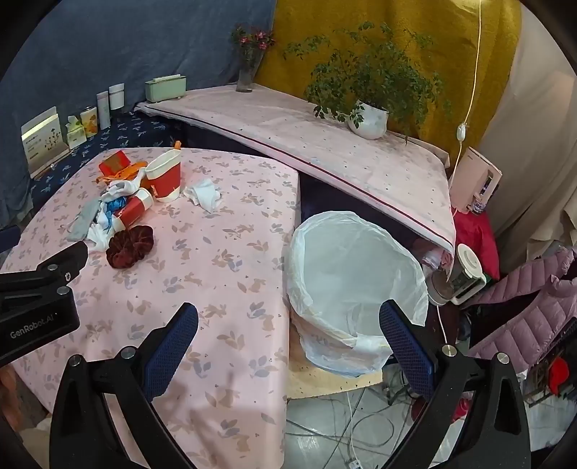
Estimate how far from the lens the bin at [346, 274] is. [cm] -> 50.9 cm.
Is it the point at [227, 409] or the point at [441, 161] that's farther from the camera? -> The point at [441, 161].
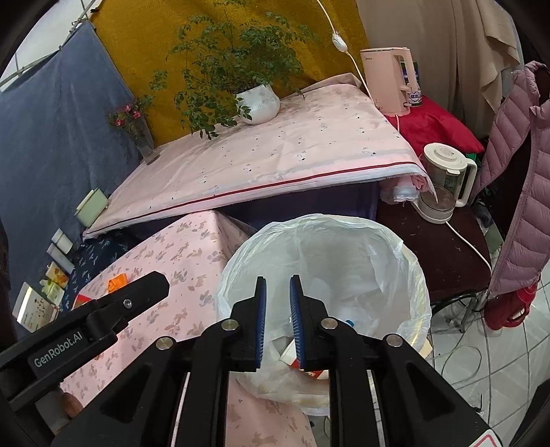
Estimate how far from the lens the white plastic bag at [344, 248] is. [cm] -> 32.6 cm.
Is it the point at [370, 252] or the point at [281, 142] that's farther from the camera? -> The point at [281, 142].
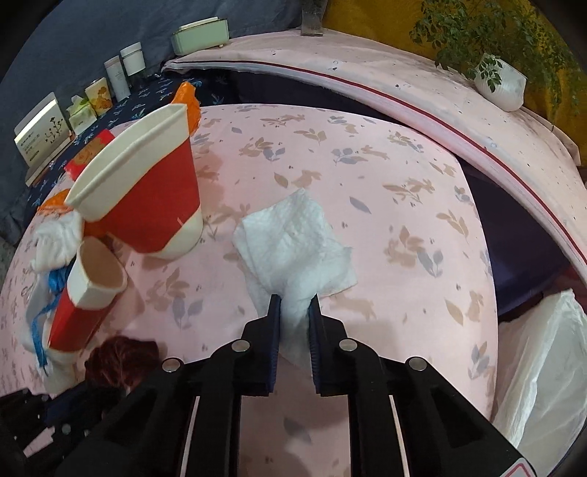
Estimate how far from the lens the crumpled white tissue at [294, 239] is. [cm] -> 12.9 cm.
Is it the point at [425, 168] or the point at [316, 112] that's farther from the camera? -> The point at [316, 112].
